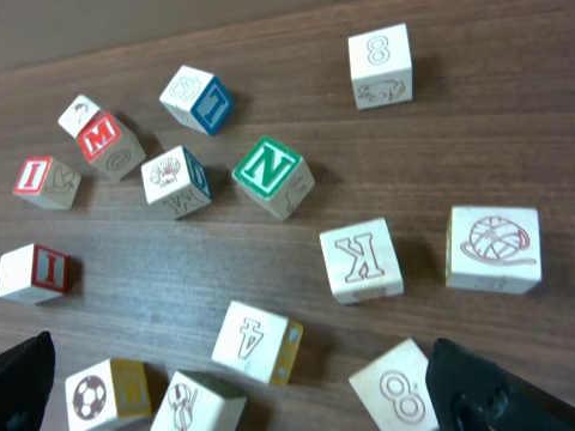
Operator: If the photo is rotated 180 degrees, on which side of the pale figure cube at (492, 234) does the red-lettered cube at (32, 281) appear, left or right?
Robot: Right
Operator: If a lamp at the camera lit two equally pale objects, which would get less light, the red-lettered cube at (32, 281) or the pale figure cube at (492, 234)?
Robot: The red-lettered cube
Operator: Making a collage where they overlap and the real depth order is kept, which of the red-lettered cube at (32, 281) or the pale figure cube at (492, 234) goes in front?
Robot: The pale figure cube
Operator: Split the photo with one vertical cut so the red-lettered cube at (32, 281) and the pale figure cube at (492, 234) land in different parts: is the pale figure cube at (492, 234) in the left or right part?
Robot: Right
